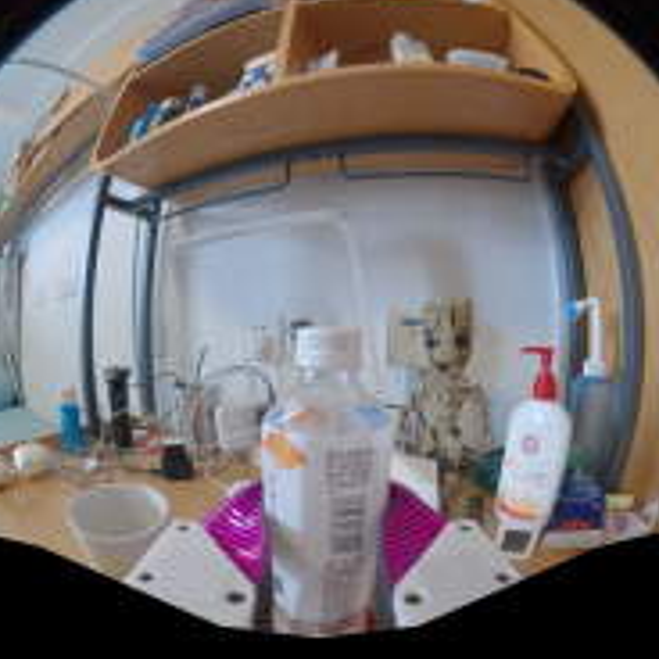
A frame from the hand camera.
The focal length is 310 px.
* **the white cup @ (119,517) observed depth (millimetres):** 185
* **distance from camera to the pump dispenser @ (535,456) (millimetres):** 234
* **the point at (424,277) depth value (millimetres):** 498
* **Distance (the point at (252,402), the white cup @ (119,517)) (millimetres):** 294
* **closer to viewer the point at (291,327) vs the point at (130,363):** point at (291,327)
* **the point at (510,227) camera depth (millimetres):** 459
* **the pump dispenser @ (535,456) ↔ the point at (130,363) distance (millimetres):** 844
